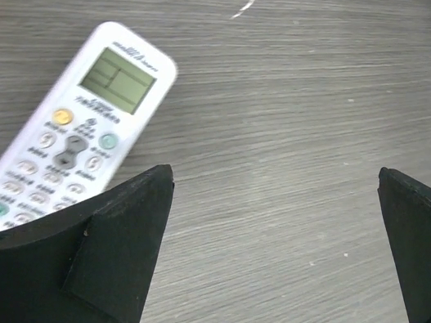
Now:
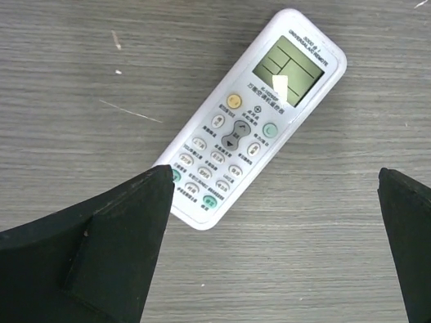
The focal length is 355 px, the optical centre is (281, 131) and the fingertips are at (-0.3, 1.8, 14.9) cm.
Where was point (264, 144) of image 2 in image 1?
[104, 157]
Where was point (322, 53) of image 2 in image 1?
[150, 61]
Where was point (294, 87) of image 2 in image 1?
[127, 96]
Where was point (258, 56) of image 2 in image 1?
[83, 69]
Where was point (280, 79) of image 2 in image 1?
[111, 90]
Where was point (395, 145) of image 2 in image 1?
[239, 142]
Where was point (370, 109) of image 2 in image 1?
[210, 112]
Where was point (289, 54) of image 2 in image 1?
[116, 65]
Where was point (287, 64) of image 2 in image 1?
[116, 74]
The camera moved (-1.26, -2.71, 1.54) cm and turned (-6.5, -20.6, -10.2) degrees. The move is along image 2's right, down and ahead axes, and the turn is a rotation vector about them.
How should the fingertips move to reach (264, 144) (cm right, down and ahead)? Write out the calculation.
In image 1: (104, 157)
Lens distortion: small
Without the rotation = (104, 157) rotated by (6.5, 20.6, 10.2) degrees = (245, 98)
Disparity in y = 98 - 144 = -46 px
Pixels from centre = 98 - 131 = -33 px
Depth = (focal length * move down - pixels from centre * move ahead) / disparity = (355 * (-2.71) - (-33) * 1.54) / (-46) = (-962.05 - (-50.82)) / (-46) = -911.23 / (-46) = 19.8 cm
Right of the camera = (x - centre x) * depth / focal length = (264 - 281) * 19.8 / 355 = -0.9 cm
Down from the camera = (y - centre y) * depth / focal length = (144 - 131) * 19.8 / 355 = 0.7 cm
Offset = (right, down, depth) - fingertips = (-0.9, 0.7, 19.8) - (-0.3, 1.8, 14.9) = (-0.6, -1.1, 4.9) cm
Would the fingertips close on that exact spot? no
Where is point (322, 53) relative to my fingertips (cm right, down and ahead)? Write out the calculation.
In image 1: (150, 61)
Lens distortion: small
Without the rotation = (150, 61) rotated by (6.5, 20.6, 10.2) degrees = (298, 13)
Disparity in y = 13 - 53 = -40 px
Pixels from centre = 13 - 131 = -118 px
Depth = (focal length * move down - pixels from centre * move ahead) / disparity = (355 * (-2.71) - (-118) * 1.54) / (-40) = (-962.05 - (-181.72)) / (-40) = -780.33 / (-40) = 19.5 cm
Right of the camera = (x - centre x) * depth / focal length = (322 - 281) * 19.5 / 355 = 2.3 cm
Down from the camera = (y - centre y) * depth / focal length = (53 - 131) * 19.5 / 355 = -4.3 cm
Offset = (right, down, depth) - fingertips = (2.3, -4.3, 19.5) - (-0.3, 1.8, 14.9) = (2.6, -6.1, 4.6) cm
Would the fingertips close on that exact spot? no
